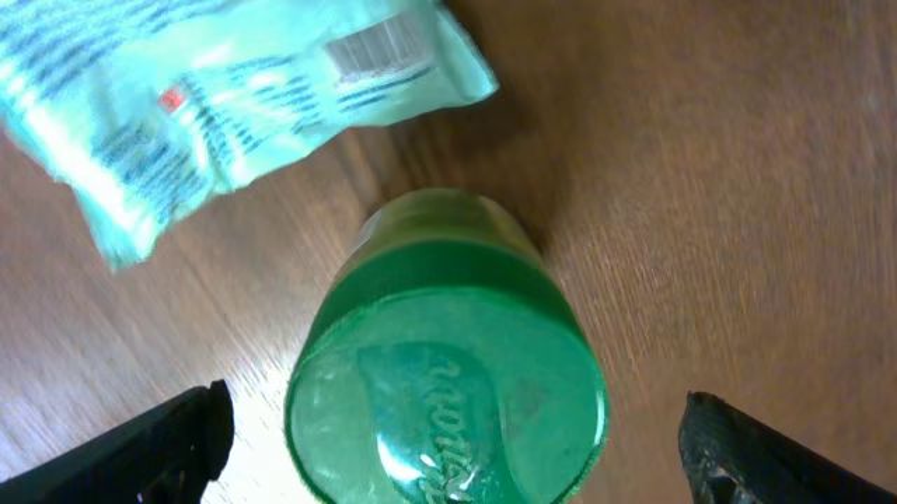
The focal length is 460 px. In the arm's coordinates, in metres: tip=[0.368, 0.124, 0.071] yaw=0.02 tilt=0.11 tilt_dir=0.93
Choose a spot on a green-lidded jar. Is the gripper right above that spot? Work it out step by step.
Green-lidded jar: at (446, 396)
Where the gripper would land: (443, 417)
Gap right in the picture: about 0.000 m
Gap up in the picture: about 0.011 m
Picture right, in the arm's axes = (cos(yaw), sin(yaw)) = (cos(0.02), sin(0.02)) = (1.000, 0.020)
Picture up, in the arm's axes = (-sin(yaw), cos(yaw)) = (-0.020, 1.000)
Move = gap right * picture right + gap up * picture up = 0.000 * (1.000, 0.020) + 0.011 * (-0.020, 1.000) = (0.000, 0.011) m
Target = tip + move = (0.368, 0.124) + (0.000, 0.011) = (0.368, 0.135) m
Length of the move = sqrt(0.000^2 + 0.011^2) = 0.011 m
Lined up (within 0.02 m)? 0.011 < 0.02, so yes
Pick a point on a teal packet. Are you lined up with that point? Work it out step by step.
Teal packet: at (170, 97)
Where the gripper would land: (443, 417)
Gap right in the picture: about -0.068 m
Gap up in the picture: about 0.063 m
Picture right, in the arm's axes = (cos(yaw), sin(yaw)) = (cos(0.02), sin(0.02)) = (1.000, 0.020)
Picture up, in the arm's axes = (-sin(yaw), cos(yaw)) = (-0.020, 1.000)
Move = gap right * picture right + gap up * picture up = -0.068 * (1.000, 0.020) + 0.063 * (-0.020, 1.000) = (-0.069, 0.062) m
Target = tip + move = (0.368, 0.124) + (-0.069, 0.062) = (0.299, 0.186) m
Length of the move = sqrt((-0.069)^2 + 0.062^2) = 0.093 m
Lined up (within 0.02 m)? 0.093 >= 0.02, so no
